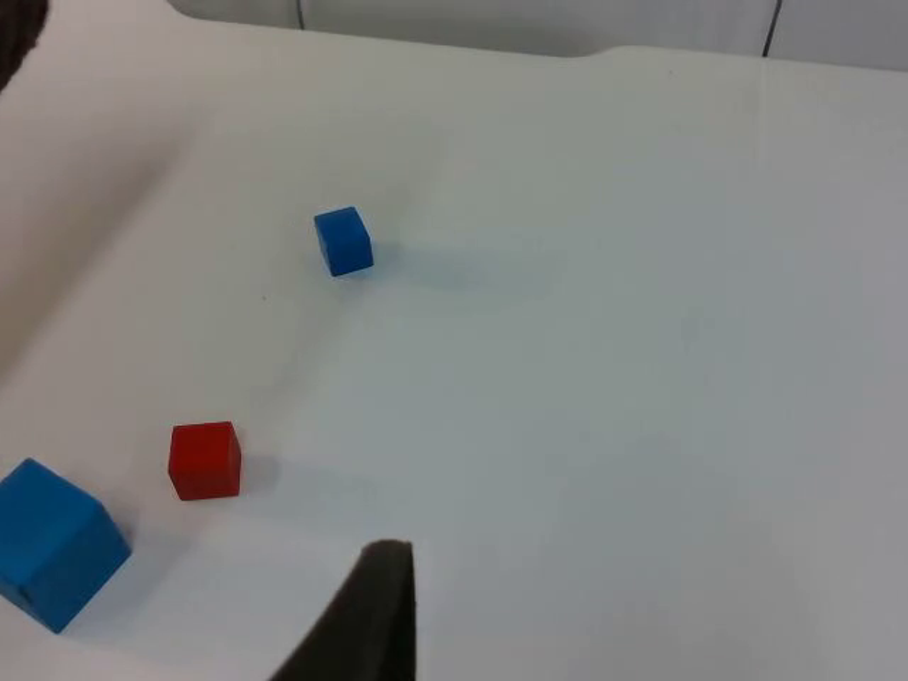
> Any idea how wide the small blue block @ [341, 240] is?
approximately 3.1 cm
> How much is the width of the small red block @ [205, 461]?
approximately 3.6 cm
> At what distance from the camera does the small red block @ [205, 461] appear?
approximately 42.7 cm
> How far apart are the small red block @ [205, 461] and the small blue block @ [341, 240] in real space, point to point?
approximately 17.2 cm
